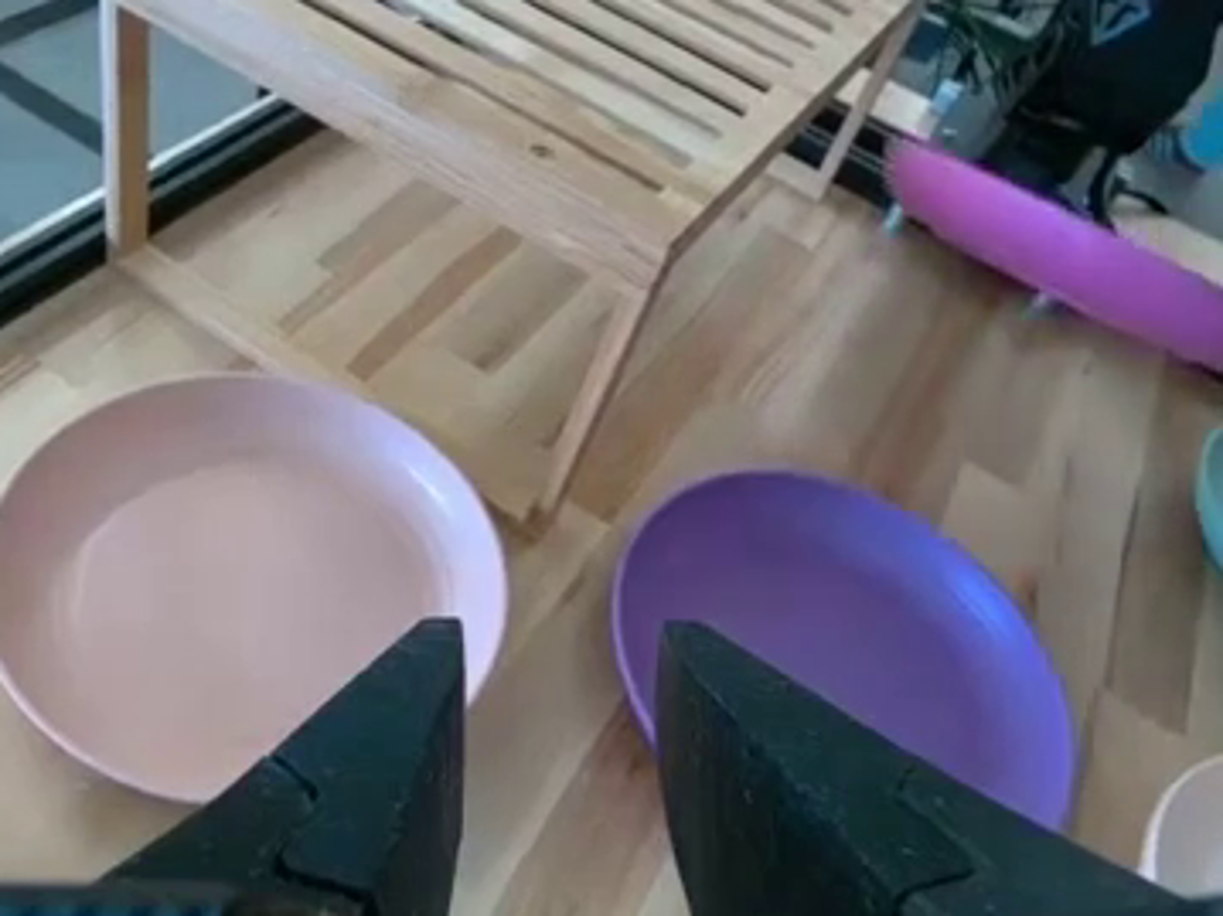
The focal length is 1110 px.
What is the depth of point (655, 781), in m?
0.42
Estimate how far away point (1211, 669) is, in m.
0.53
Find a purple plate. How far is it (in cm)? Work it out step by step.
Position in the image: (775, 556)
Edge pixels: (614, 582), (1057, 678)
Apparent size = √((1057 - 614)² + (678 - 582)²) = 453 px
Physical size ≈ 19.8 cm
Depth = focal length × physical size / apparent size = 1110 × 19.8 / 453 = 48.5 cm
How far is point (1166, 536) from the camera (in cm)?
58.5
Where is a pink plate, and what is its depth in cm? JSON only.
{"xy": [236, 526], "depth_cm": 46.0}
